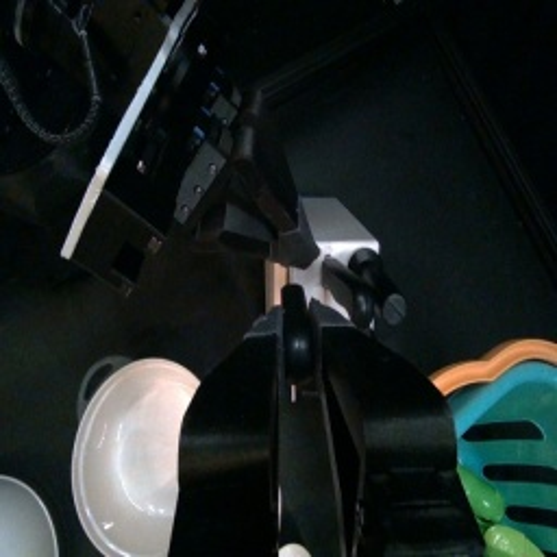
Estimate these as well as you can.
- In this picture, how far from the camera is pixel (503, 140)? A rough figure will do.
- 39 cm
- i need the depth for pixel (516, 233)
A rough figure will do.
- 39 cm
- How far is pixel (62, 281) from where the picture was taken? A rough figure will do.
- 34 cm
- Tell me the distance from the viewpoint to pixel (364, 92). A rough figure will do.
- 42 cm
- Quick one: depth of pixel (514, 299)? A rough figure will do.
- 38 cm
